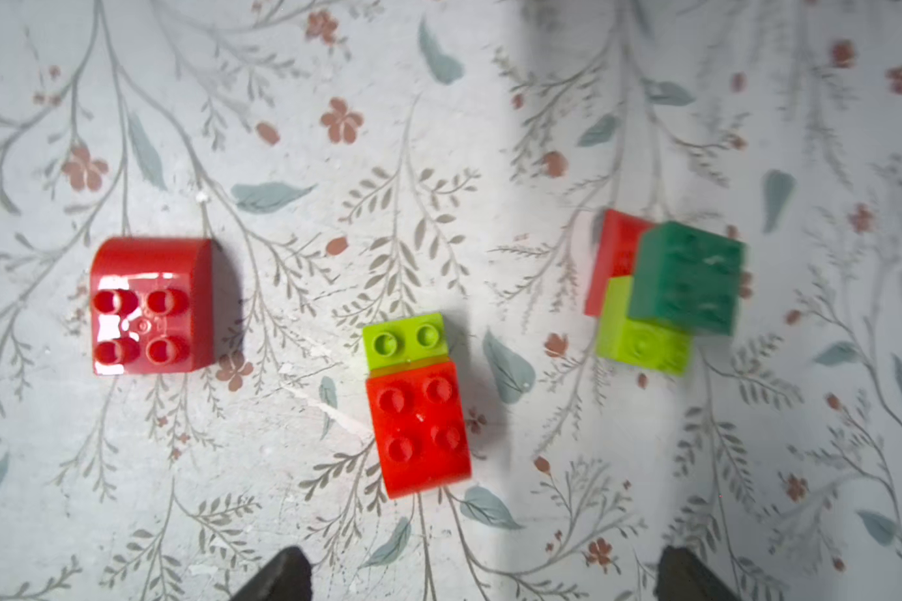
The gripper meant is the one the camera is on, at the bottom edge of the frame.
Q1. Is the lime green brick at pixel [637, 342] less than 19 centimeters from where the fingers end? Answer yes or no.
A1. Yes.

